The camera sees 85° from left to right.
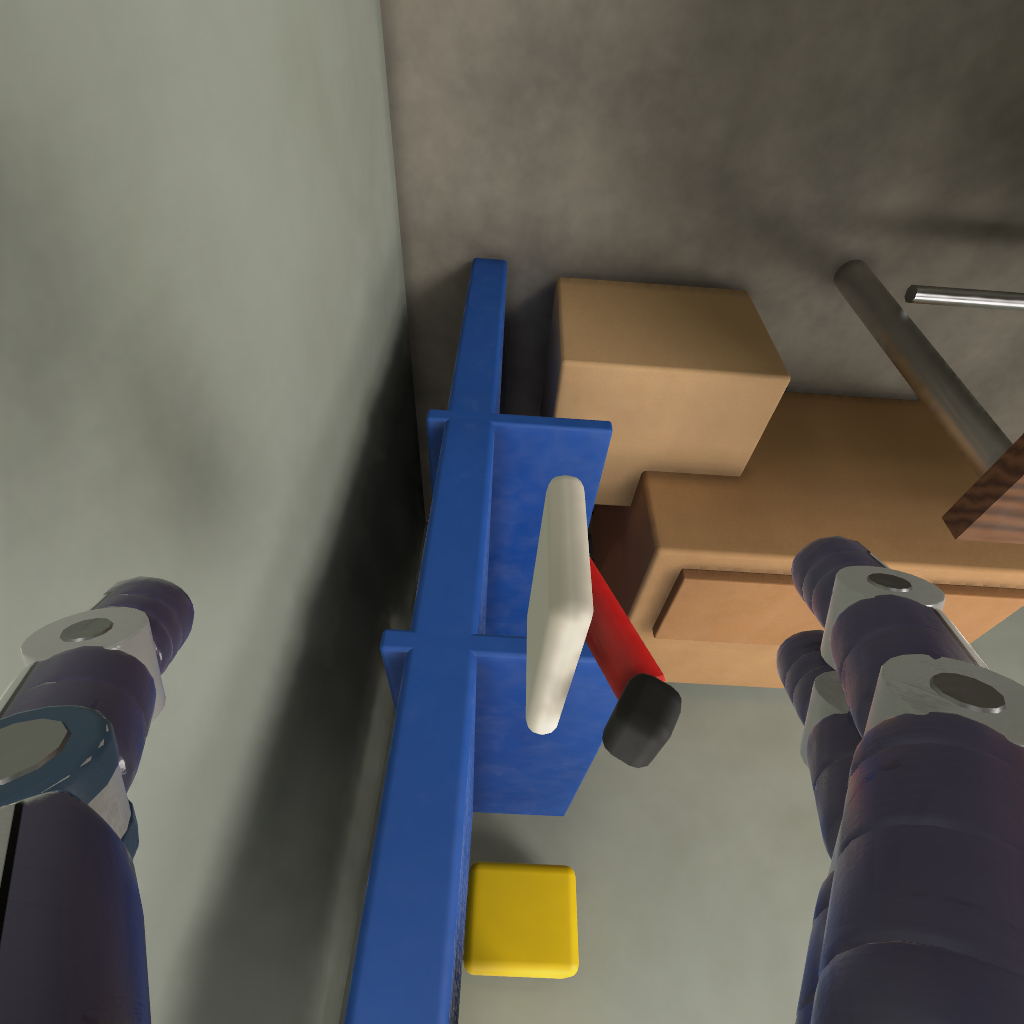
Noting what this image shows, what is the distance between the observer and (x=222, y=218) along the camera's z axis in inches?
19.08

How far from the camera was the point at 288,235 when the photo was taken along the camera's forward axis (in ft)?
2.059

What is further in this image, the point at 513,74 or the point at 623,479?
the point at 623,479

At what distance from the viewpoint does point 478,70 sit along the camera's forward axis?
101.5 cm

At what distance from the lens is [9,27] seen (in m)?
0.275

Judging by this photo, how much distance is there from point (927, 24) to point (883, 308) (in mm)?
455

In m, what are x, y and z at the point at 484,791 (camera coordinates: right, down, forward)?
(-0.051, 0.516, 1.032)

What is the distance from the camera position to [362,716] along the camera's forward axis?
3.796 feet

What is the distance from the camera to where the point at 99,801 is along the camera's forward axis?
0.071 meters

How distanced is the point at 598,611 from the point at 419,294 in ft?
4.064

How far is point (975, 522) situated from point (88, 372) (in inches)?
41.61

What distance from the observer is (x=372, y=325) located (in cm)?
103.7

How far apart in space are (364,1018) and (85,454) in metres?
0.452

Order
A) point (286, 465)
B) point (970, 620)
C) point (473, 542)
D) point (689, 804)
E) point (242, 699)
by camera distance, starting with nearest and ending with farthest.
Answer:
point (242, 699), point (286, 465), point (473, 542), point (970, 620), point (689, 804)

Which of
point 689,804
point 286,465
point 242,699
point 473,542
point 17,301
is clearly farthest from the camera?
point 689,804

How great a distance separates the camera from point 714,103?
1.042 m

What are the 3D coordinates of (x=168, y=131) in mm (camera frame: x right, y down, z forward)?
(-247, -274, 403)

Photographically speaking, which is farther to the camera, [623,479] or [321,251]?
[623,479]

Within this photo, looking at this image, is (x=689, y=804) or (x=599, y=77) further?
(x=689, y=804)

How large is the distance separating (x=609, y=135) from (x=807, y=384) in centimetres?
82.8

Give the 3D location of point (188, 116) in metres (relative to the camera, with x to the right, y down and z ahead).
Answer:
(-0.246, -0.301, 0.426)

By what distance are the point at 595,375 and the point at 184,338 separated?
2.563 feet

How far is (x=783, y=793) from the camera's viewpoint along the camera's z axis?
4.757 feet
